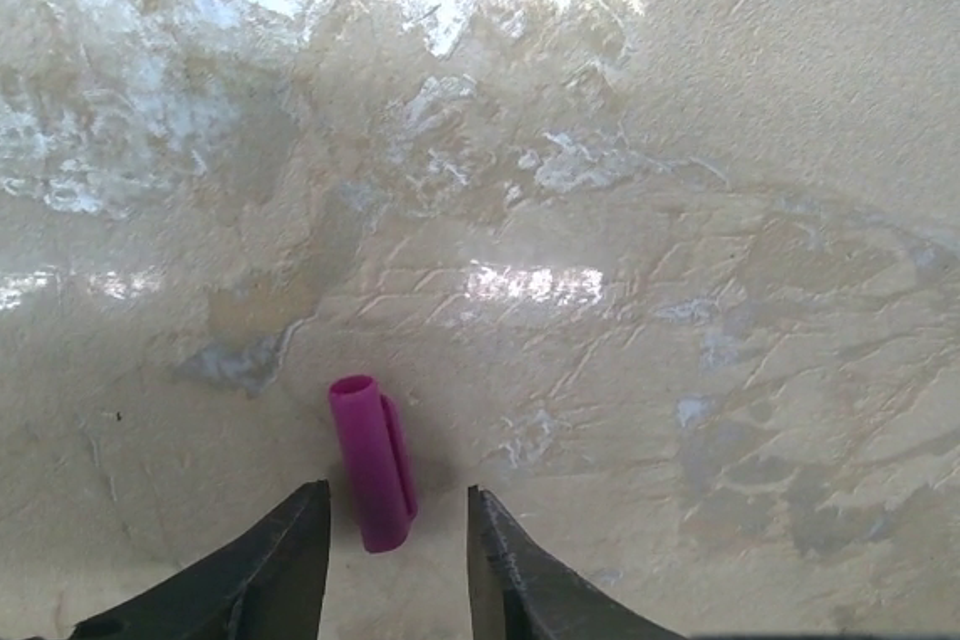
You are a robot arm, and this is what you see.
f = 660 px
| estimated width of the magenta marker cap at column 365, row 415 | 1.5 cm |
| distance from camera to the magenta marker cap at column 365, row 415 | 14.0 cm |
